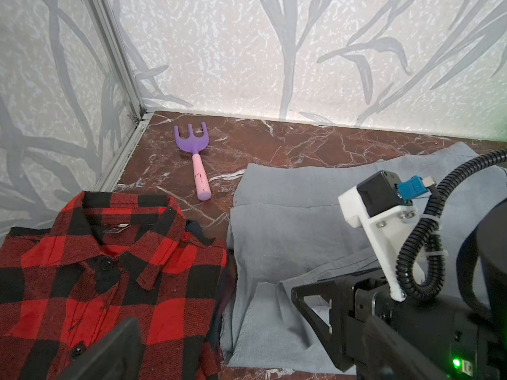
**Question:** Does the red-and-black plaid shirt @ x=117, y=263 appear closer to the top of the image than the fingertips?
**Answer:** yes

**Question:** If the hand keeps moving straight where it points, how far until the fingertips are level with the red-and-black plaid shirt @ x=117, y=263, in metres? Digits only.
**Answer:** 0.154

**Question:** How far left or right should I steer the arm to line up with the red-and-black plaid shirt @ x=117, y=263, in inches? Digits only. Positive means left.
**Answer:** 6.3

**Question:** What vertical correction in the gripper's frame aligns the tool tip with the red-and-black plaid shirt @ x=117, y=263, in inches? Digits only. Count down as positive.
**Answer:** 3.8

